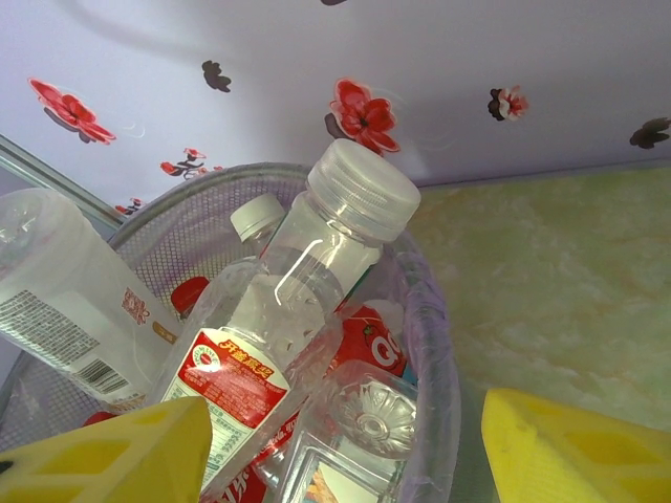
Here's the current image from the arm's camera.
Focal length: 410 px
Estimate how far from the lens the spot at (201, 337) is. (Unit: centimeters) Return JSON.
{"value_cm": 16.0}
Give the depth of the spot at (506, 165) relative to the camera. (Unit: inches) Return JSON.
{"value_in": 19.1}
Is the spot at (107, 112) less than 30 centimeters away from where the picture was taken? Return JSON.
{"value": false}
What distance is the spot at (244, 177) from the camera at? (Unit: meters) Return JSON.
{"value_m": 0.245}
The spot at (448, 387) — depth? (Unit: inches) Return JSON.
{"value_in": 5.5}
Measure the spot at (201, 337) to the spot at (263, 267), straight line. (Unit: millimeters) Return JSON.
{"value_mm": 37}
